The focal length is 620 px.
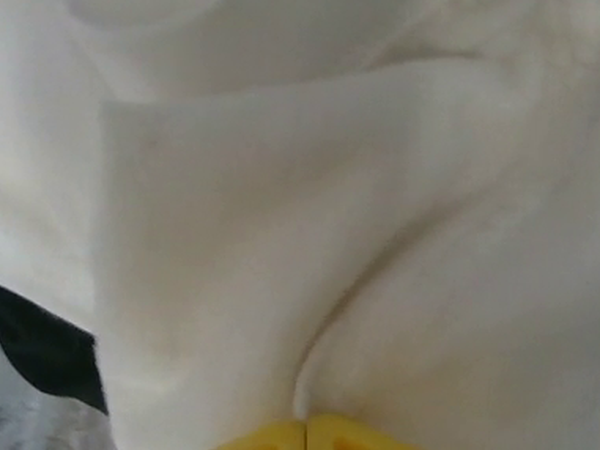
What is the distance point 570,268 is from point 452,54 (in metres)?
0.04

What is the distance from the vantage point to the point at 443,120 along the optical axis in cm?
10.1

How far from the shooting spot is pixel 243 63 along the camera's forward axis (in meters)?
0.10

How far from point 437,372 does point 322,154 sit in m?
0.04

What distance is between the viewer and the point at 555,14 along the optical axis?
106 millimetres

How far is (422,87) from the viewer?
0.10 metres

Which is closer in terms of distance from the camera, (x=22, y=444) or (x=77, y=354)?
(x=77, y=354)

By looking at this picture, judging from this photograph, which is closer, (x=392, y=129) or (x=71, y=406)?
(x=392, y=129)

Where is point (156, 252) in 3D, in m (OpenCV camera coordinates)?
(-0.023, 0.004, 0.097)

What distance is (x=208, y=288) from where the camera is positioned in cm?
9.9

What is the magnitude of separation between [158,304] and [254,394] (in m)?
0.02

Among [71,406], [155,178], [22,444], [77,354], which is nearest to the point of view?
[155,178]

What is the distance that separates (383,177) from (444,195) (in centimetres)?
1.2

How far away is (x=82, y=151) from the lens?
128 mm

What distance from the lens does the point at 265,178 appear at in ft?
0.31

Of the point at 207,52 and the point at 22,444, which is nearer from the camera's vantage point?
the point at 207,52

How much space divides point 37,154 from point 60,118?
0.01m

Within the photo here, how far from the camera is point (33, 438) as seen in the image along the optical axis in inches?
16.16

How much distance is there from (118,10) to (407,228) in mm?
65

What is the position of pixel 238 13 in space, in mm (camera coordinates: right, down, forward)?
(-10, -36, 103)

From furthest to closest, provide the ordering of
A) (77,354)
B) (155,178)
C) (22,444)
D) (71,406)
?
(22,444)
(71,406)
(77,354)
(155,178)

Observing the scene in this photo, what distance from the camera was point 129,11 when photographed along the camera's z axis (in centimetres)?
10.9

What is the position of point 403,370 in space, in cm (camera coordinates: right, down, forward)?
(1.7, 2.3, 9.8)
